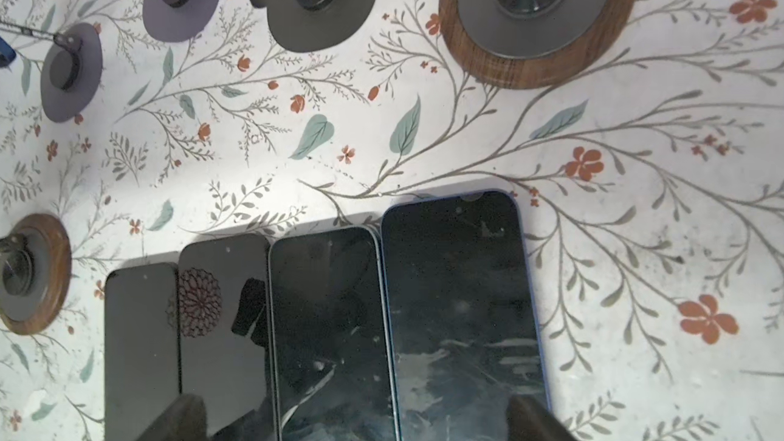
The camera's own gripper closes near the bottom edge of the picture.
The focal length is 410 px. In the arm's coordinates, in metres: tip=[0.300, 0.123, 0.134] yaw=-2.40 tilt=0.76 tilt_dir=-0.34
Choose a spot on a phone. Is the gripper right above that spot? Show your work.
Phone: pixel (330, 327)
Going straight down, the gripper lands at: (455, 346)
Error right in the picture ≈ -0.069 m
Error up in the picture ≈ 0.005 m
Picture right, in the arm's axes = (cos(yaw), sin(yaw)) = (cos(-2.40), sin(-2.40)) = (-0.737, -0.675)
Picture up, in the arm's axes = (-sin(yaw), cos(yaw)) = (0.675, -0.737)
Move = error right × picture right + error up × picture up = -0.069 × (-0.737, -0.675) + 0.005 × (0.675, -0.737) = (0.054, 0.043) m
Target = tip + move = (0.300, 0.123) + (0.054, 0.043) = (0.354, 0.166) m
Distance to move = √(0.054² + 0.043²) = 0.069 m
Lined up (within 0.02 m)? 0.069 ≥ 0.02, so no
